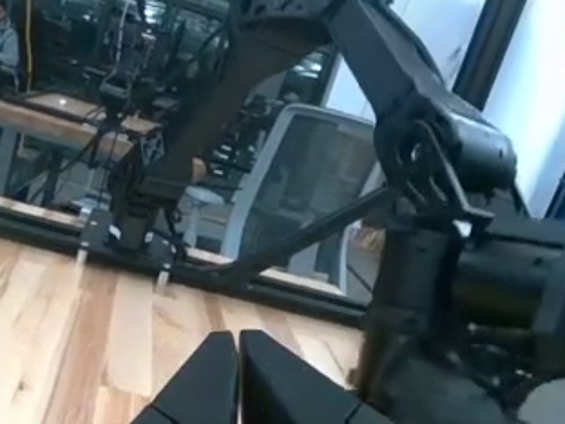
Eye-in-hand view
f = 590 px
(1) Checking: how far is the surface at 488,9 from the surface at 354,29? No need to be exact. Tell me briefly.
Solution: The distance is about 38 cm.
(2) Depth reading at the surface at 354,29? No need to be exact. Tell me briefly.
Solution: 46 cm.
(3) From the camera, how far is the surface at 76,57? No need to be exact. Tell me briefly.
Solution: Somewhere near 323 cm.
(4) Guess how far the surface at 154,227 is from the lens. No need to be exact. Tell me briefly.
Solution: About 76 cm from the camera.
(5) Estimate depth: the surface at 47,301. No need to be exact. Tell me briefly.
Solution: 57 cm.
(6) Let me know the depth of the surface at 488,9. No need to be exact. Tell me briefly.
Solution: Approximately 77 cm.
